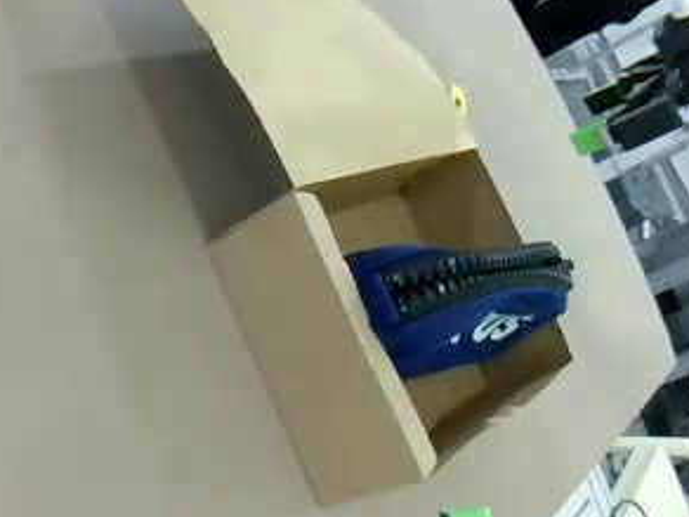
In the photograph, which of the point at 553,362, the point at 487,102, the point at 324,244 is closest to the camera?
the point at 324,244

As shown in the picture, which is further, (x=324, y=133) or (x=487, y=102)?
(x=487, y=102)

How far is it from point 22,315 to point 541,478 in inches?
19.27

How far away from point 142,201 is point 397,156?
0.176 metres

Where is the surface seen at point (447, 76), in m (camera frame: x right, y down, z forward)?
(0.110, -0.188, 0.878)

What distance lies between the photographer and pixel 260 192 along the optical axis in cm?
59.4

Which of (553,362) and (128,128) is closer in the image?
(128,128)

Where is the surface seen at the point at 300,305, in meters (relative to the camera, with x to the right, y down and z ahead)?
(-0.025, 0.028, 0.502)

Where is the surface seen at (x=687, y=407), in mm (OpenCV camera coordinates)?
(1166, 475, 2699)

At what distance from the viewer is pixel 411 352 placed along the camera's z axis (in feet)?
1.680

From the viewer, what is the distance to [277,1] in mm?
589

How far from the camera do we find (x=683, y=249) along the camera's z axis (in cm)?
259.0

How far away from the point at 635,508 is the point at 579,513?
20.4 cm

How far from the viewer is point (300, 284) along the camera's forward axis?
49.8 centimetres

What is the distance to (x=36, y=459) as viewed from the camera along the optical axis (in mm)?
394

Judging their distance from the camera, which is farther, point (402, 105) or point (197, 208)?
point (402, 105)

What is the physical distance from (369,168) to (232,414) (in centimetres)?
17.8

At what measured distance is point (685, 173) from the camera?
364.4cm

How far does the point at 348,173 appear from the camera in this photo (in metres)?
0.530

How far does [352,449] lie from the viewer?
503 mm

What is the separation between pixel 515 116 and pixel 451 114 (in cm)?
32.2

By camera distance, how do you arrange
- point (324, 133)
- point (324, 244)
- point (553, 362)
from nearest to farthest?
point (324, 244) < point (324, 133) < point (553, 362)

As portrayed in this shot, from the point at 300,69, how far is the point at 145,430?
25.4 cm
